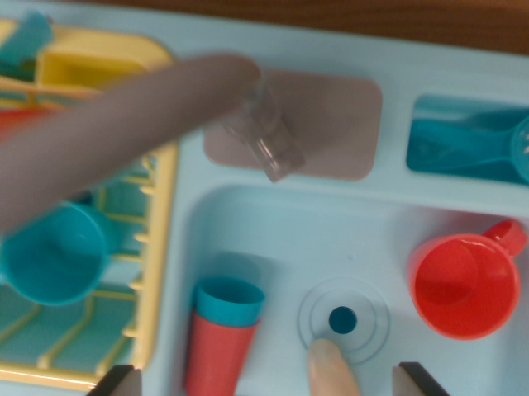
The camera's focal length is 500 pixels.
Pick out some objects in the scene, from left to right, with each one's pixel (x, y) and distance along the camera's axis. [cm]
- red cup: [11, 120], 25.1 cm
- teal spoon: [19, 52], 25.7 cm
- teal cup: [59, 257], 31.3 cm
- yellow dish rack: [73, 346], 28.5 cm
- red cup: [217, 354], 29.3 cm
- teal cup: [222, 301], 28.6 cm
- light blue toy sink: [329, 256], 32.4 cm
- beige toy: [329, 374], 27.8 cm
- teal spoon: [434, 146], 29.0 cm
- red cup: [466, 286], 31.8 cm

